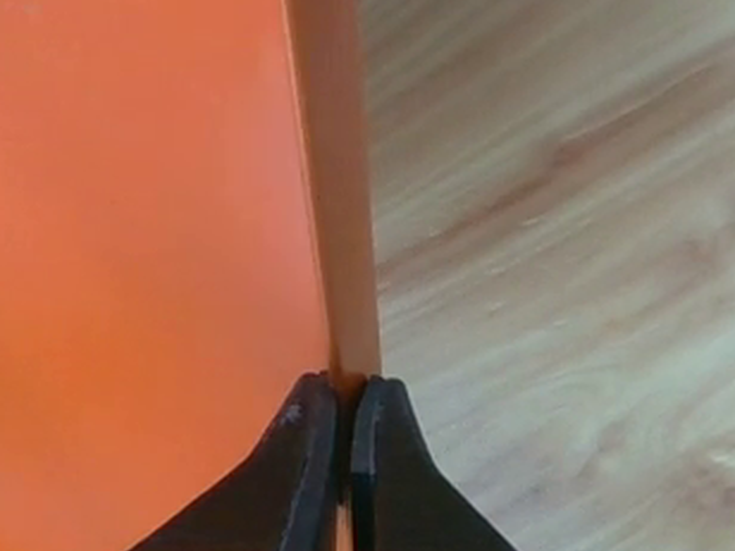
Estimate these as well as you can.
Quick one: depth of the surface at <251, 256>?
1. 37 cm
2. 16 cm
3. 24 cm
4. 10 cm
2
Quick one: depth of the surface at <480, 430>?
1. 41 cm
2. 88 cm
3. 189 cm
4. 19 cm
1
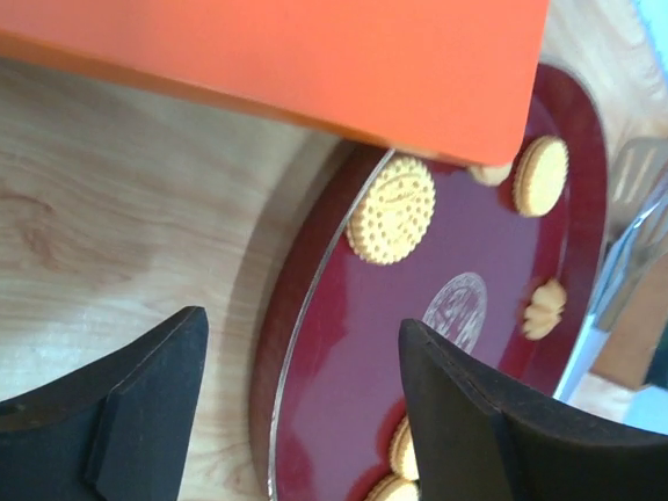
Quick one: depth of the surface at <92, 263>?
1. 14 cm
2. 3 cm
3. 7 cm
1
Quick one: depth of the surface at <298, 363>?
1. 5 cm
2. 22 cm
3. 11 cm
2
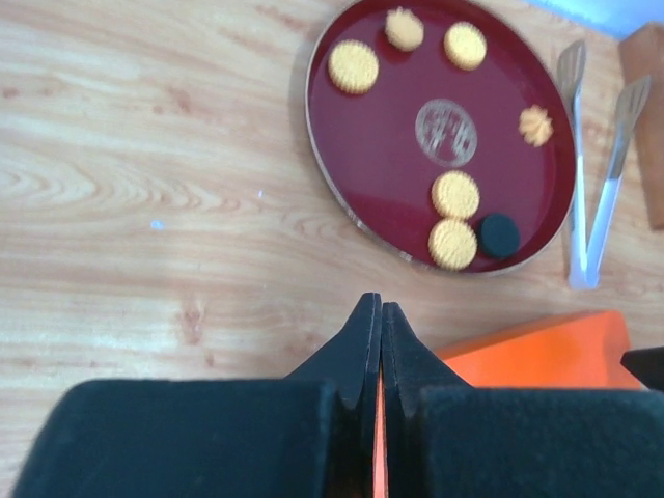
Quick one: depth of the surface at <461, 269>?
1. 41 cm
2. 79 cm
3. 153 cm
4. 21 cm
1
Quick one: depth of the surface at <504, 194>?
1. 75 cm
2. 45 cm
2
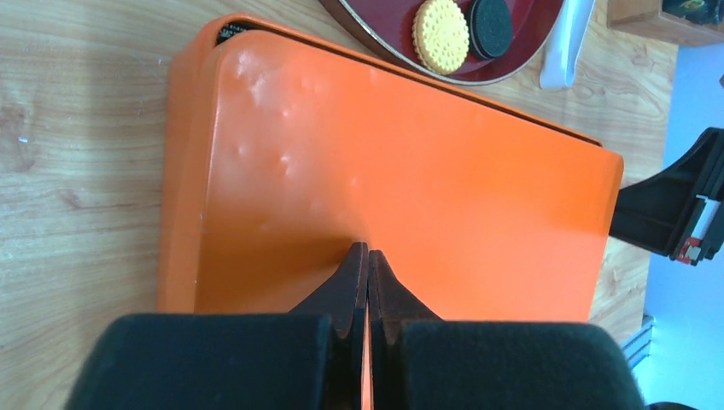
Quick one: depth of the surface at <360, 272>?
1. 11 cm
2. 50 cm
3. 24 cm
1
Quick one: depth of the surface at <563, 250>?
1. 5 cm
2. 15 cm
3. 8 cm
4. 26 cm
4
